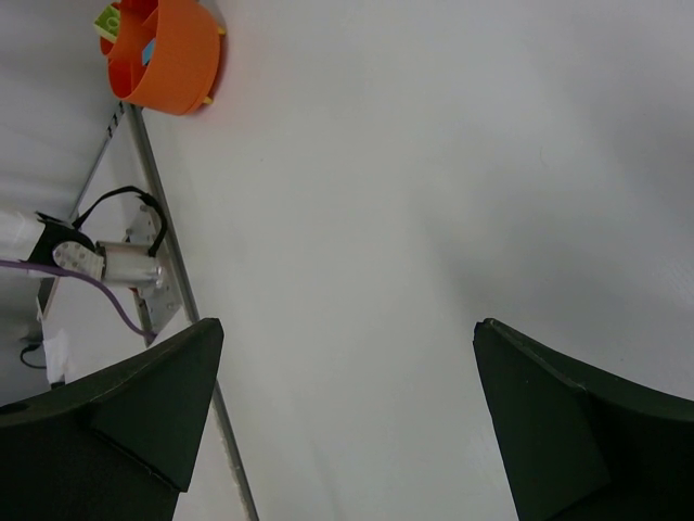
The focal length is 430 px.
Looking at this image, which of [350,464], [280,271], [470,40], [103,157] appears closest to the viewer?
[470,40]

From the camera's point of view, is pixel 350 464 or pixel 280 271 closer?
pixel 350 464

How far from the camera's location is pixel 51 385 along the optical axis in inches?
37.28

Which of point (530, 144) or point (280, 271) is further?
point (280, 271)

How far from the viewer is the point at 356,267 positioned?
1.284ft

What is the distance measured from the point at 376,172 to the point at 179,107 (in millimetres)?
322

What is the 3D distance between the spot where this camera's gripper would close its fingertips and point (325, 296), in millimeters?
267

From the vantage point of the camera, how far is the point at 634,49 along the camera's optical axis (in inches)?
10.00

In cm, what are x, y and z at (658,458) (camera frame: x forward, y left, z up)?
(6.1, -4.4, -2.8)

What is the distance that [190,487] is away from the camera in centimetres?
55.7

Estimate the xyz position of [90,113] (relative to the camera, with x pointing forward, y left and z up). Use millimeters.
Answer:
(781, 490, 282)

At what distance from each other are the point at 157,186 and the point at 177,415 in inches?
24.87

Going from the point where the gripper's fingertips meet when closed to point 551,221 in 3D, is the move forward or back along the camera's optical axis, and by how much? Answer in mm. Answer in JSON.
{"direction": "forward", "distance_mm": 133}

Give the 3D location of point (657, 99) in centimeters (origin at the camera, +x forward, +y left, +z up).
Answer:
(24.6, -17.6, 9.7)

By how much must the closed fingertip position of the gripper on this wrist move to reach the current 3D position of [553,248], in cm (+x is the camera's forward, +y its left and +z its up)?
(13.1, -13.4, 3.3)

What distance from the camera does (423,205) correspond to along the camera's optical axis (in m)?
0.347

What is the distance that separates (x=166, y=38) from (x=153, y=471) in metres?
0.515

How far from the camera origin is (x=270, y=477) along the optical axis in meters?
0.459

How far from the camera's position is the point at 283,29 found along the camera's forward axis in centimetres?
47.7

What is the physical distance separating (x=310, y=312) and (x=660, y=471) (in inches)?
14.87

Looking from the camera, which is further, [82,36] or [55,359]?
[55,359]

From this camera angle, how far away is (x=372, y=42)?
1.281ft

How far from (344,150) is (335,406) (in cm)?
24.2

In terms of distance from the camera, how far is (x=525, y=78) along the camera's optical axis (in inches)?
11.67

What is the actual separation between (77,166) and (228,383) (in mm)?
639

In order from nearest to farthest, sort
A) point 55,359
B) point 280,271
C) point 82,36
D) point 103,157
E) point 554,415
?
point 554,415 < point 280,271 < point 82,36 < point 103,157 < point 55,359

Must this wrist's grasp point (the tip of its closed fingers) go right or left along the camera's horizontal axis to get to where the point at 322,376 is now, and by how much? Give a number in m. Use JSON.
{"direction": "left", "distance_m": 0.029}
